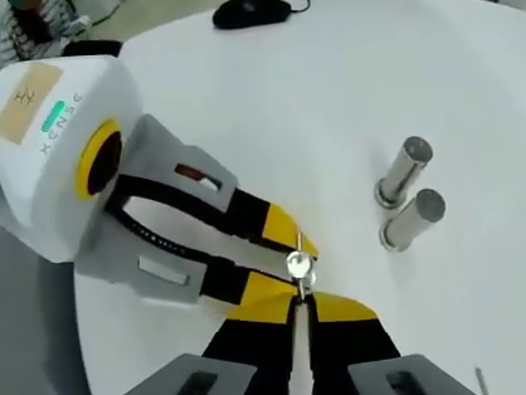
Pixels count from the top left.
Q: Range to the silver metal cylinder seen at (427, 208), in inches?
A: 5 in
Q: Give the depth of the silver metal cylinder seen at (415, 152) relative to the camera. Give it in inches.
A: 6 in
